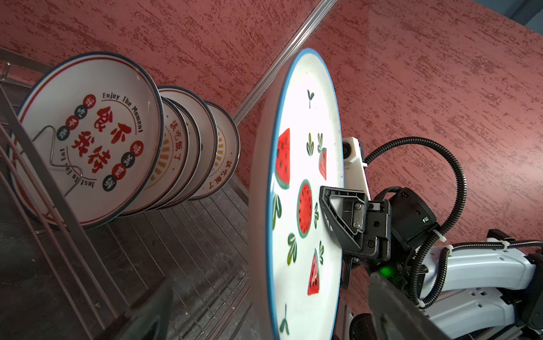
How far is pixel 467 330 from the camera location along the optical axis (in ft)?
1.113

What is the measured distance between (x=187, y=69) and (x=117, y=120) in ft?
1.409

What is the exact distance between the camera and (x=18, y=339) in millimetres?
185

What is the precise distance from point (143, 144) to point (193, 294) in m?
0.231

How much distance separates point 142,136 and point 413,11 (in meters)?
0.922

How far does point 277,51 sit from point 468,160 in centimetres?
72.9

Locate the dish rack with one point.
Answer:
(173, 229)

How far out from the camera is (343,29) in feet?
2.644

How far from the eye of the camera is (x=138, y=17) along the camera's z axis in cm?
45.5

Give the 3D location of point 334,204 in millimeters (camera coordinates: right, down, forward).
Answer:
(68, 35, 231)

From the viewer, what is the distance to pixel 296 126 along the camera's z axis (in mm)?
150

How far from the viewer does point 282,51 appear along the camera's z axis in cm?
85.4

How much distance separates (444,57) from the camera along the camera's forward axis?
0.678 m

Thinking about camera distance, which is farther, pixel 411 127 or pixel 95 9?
pixel 411 127

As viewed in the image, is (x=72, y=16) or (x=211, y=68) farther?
(x=211, y=68)

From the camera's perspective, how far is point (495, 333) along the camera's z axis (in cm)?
34.6

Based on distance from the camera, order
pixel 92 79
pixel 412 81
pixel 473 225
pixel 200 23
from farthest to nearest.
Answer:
pixel 412 81 > pixel 473 225 > pixel 200 23 > pixel 92 79

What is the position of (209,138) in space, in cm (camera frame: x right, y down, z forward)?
(-10.3, -4.8, 34.9)
